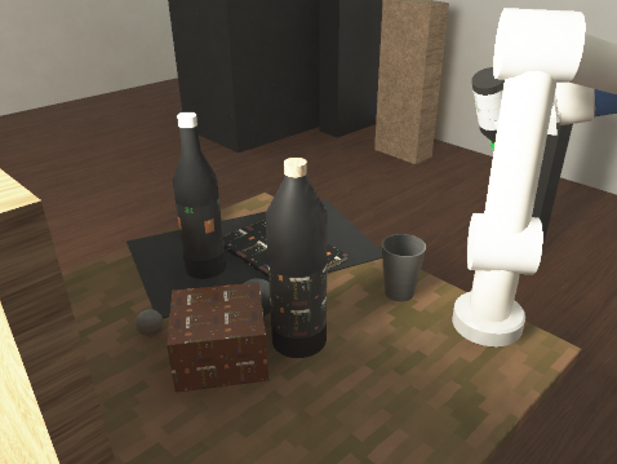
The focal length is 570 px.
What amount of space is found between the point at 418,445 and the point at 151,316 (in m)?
0.460

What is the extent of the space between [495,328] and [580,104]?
1.390 ft

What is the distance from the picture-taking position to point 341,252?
1.128 m

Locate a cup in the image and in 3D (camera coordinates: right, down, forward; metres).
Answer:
(402, 266), at (0.160, 0.060, 0.961)

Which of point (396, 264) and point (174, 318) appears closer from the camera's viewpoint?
point (174, 318)

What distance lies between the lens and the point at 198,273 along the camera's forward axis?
106.8 cm

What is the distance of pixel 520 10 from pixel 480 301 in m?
0.433

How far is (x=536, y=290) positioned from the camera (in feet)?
7.092

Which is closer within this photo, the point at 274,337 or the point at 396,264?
the point at 274,337

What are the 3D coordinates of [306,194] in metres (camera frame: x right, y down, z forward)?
(-0.002, -0.050, 0.772)

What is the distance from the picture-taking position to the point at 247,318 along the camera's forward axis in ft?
2.725

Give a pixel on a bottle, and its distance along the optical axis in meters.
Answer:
[198, 206], 0.998 meters

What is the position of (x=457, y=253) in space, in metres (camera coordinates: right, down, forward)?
(0.640, 0.095, 2.397)

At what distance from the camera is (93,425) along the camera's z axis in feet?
0.763

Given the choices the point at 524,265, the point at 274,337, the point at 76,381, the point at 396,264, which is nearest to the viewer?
the point at 76,381

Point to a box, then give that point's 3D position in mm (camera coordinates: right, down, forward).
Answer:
(217, 336), at (-126, 146, 797)

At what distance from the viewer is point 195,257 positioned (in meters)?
1.051

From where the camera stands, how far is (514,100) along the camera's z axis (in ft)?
2.483

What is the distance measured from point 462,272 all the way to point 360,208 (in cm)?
67.3

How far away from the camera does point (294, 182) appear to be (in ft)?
2.515
